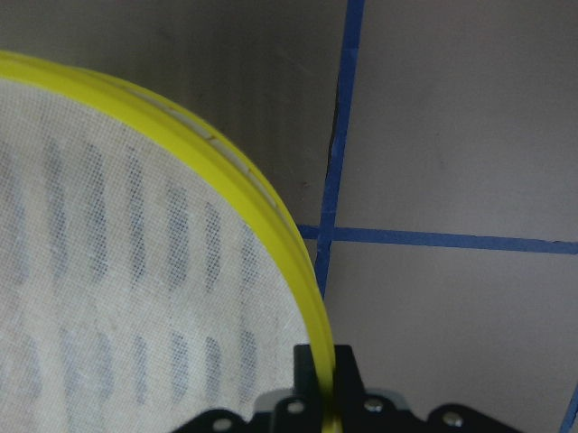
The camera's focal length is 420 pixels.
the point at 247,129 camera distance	25.8 centimetres
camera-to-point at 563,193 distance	29.1 centimetres
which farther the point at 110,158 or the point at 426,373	the point at 426,373
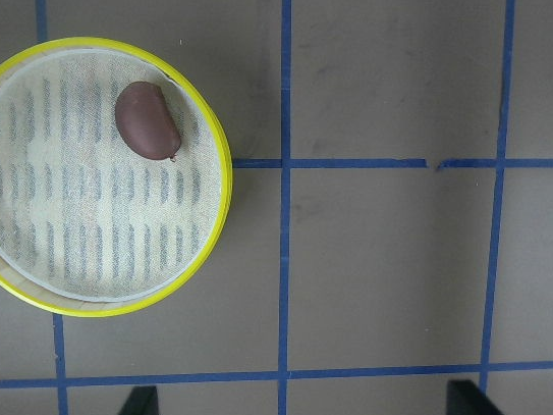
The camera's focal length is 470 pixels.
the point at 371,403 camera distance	54.4 centimetres
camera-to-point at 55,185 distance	39.8 centimetres
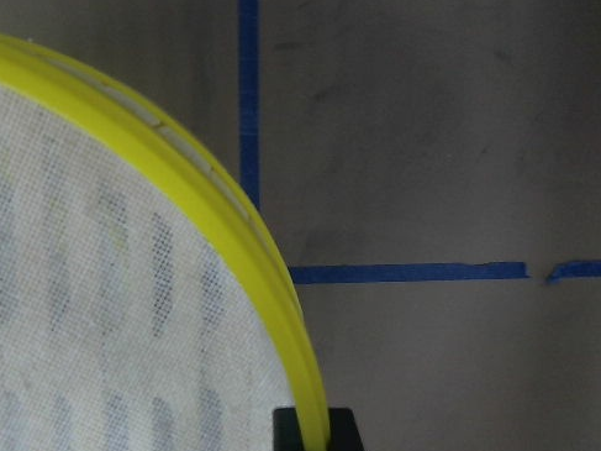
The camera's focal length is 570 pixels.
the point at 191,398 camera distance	15.8 centimetres
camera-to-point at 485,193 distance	31.1 centimetres
